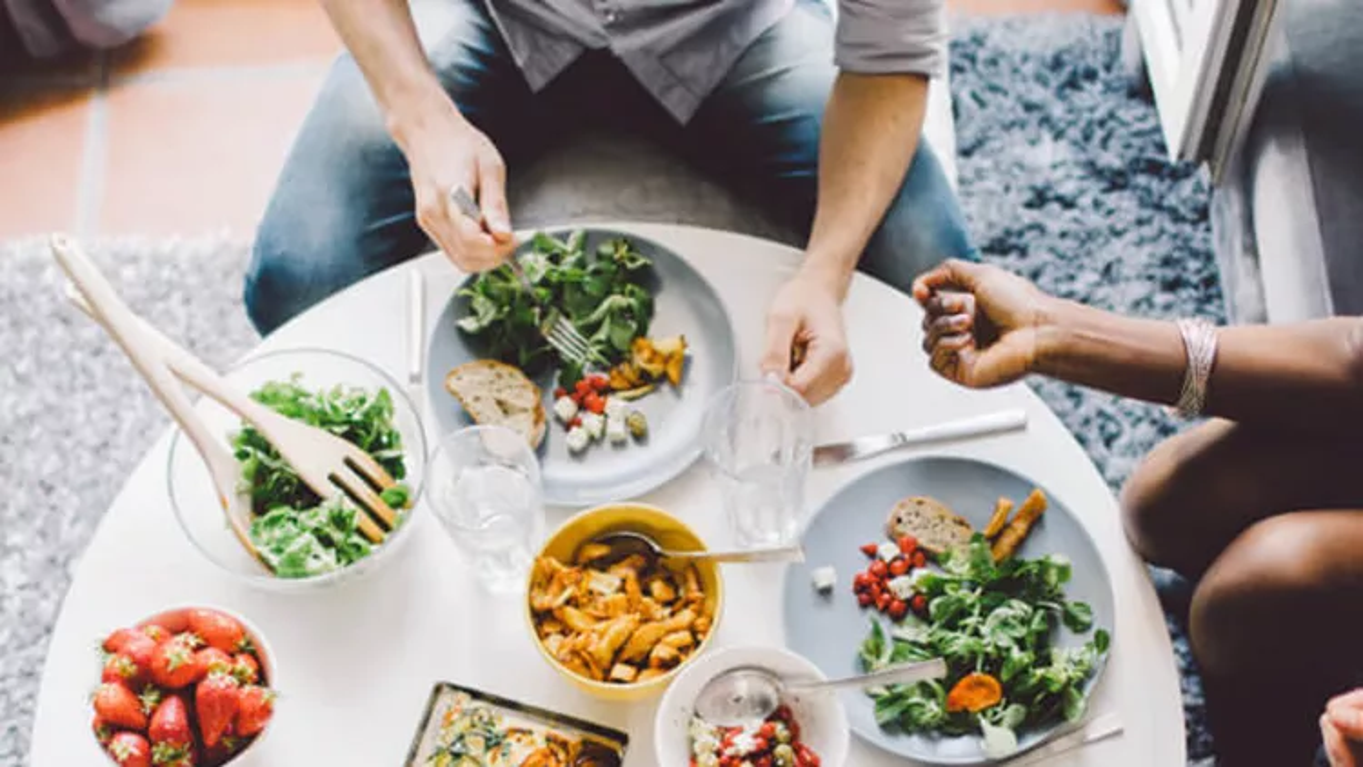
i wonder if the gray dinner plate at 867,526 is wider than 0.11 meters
yes
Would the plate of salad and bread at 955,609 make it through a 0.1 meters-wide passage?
no
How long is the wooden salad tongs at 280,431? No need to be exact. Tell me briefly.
It comes to about 0.4 meters.
